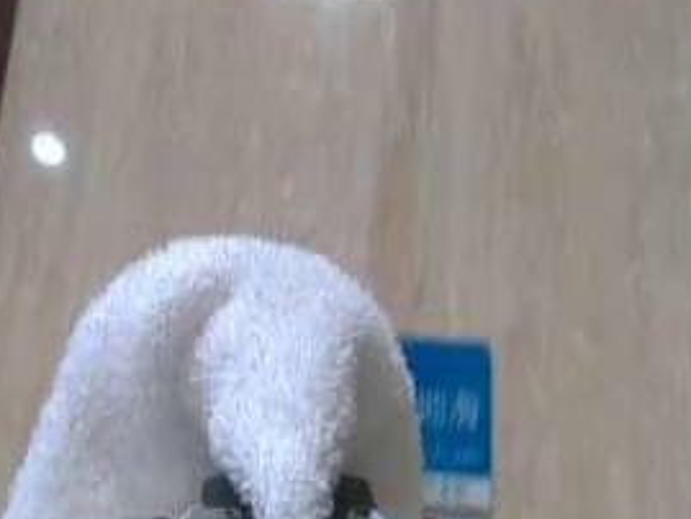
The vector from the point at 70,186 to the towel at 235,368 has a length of 0.28 metres.
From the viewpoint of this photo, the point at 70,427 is 0.20 metres away.
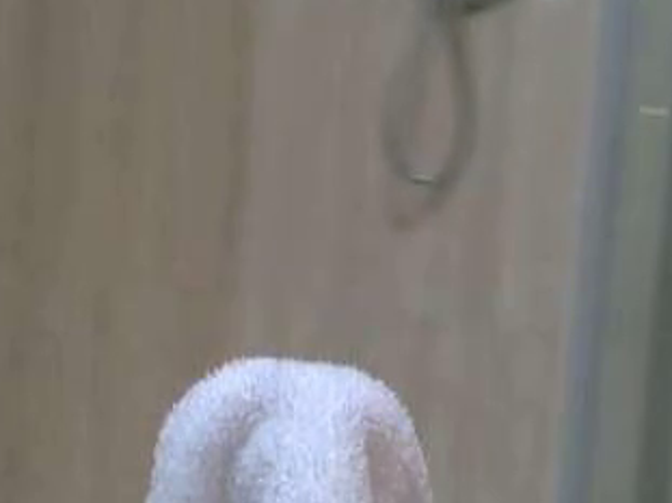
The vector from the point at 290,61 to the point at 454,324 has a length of 0.31 metres.
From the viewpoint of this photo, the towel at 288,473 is 0.20 metres away.
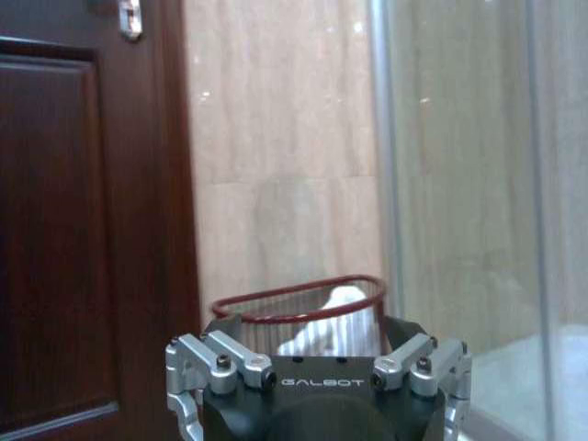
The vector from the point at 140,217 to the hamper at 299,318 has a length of 0.46 metres.
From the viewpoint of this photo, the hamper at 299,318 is 0.51 metres away.
